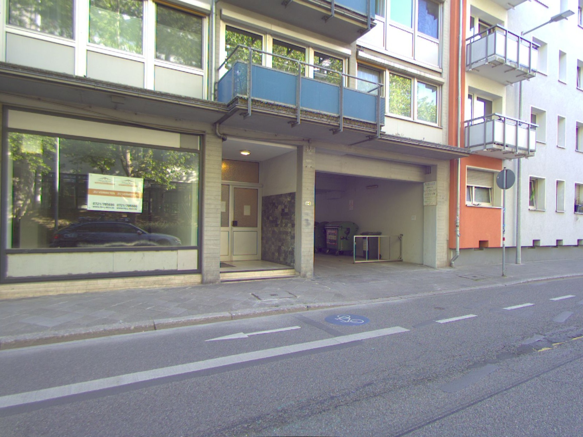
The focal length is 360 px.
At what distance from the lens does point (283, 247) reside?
10135mm

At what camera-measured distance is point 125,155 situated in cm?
906

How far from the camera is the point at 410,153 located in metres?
11.4

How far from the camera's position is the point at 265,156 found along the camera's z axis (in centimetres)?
1132

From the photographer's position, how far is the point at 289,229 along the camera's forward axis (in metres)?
9.77

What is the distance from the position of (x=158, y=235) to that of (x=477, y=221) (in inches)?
454

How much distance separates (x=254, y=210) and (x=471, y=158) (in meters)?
7.90

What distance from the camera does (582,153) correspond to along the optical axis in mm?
16762

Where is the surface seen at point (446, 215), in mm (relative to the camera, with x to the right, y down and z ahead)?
(5359, -105, 12250)

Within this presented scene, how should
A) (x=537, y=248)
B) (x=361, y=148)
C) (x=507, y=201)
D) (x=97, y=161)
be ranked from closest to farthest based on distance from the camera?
(x=361, y=148) → (x=97, y=161) → (x=507, y=201) → (x=537, y=248)

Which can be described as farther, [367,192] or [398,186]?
[367,192]

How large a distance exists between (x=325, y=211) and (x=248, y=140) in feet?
30.6

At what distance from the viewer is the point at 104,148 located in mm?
8207

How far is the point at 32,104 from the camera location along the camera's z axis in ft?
22.1

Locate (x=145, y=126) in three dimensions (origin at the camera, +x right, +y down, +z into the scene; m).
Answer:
(-3.08, -1.87, 7.68)

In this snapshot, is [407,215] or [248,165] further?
[407,215]

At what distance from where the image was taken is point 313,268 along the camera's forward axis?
10300 millimetres

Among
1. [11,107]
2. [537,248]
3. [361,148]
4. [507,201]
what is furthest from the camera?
[537,248]

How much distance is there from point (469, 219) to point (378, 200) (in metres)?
3.48

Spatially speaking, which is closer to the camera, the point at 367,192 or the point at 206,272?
the point at 206,272

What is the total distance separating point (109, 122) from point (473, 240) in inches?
467

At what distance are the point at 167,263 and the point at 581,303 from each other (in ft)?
28.1

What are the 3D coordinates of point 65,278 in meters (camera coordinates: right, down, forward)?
(-4.36, 1.11, 7.02)
